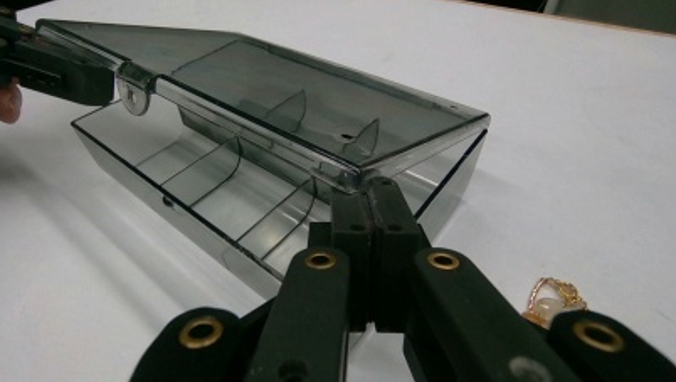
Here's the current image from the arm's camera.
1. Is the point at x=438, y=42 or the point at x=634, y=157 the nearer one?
point at x=634, y=157
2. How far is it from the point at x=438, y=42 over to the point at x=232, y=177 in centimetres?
24.6
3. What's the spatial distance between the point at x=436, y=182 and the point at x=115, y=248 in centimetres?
17.8
